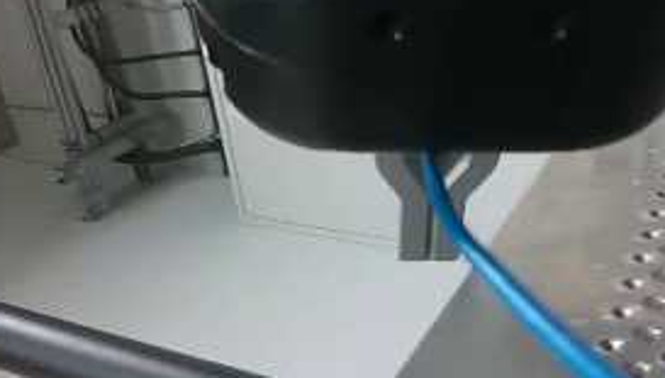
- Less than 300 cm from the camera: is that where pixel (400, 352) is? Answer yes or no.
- Yes
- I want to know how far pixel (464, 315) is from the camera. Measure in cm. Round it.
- 27 cm
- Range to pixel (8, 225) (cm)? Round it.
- 198 cm
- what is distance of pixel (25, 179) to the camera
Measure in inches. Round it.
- 89 in
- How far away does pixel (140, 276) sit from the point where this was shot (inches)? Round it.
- 65 in
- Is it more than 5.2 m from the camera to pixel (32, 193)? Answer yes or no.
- No
